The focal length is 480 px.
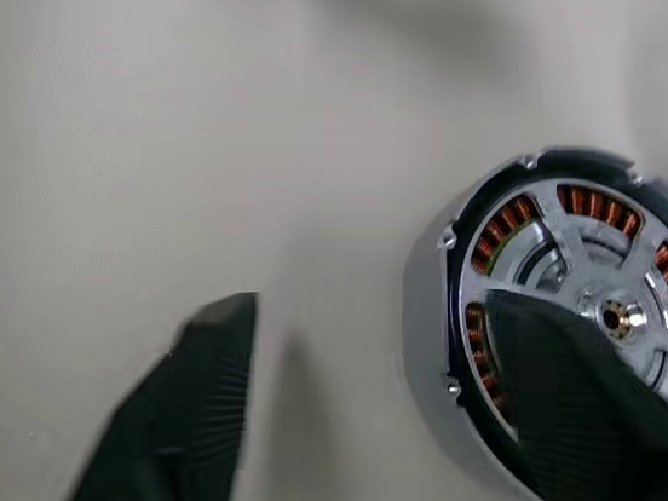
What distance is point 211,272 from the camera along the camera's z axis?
126 millimetres

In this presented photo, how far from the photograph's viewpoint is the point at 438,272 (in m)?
0.140

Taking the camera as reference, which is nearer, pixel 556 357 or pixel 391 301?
pixel 556 357

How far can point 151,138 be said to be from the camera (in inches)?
5.27

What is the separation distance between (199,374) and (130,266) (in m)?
0.063

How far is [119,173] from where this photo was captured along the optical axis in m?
0.129

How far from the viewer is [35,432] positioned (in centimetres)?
10.3

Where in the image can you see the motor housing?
(569, 284)

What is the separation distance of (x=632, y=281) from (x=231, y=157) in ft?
0.382

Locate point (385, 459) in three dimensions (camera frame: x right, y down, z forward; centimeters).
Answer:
(1.3, 5.4, 12.2)

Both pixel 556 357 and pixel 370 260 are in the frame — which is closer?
pixel 556 357

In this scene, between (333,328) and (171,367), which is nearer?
(171,367)

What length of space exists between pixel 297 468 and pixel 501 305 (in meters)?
0.062

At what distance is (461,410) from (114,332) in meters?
0.093

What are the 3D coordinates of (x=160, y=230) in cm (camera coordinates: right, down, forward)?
(-4.6, -0.5, 12.6)

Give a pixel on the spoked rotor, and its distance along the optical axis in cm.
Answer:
(597,286), 12.9 cm

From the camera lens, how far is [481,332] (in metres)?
0.116

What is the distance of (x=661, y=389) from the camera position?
4.96 inches

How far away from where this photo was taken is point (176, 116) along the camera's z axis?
138 millimetres
